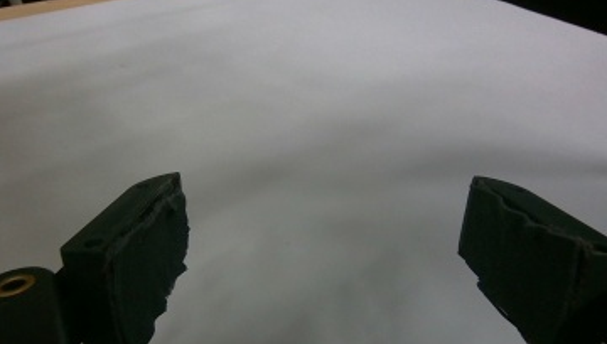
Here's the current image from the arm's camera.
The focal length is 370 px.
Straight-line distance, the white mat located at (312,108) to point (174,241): 22.1cm.
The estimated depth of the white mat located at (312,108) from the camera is 29.5cm.
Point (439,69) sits 36.0cm from the camera.
